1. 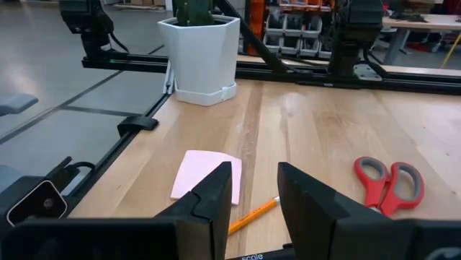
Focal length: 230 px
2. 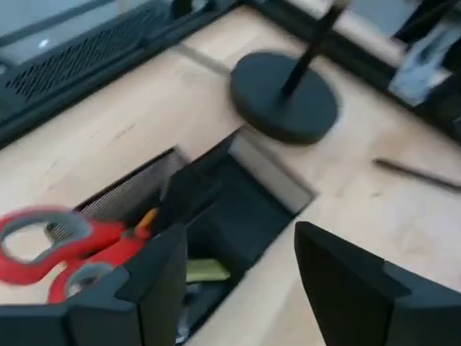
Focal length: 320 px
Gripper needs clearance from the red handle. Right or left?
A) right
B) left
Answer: A
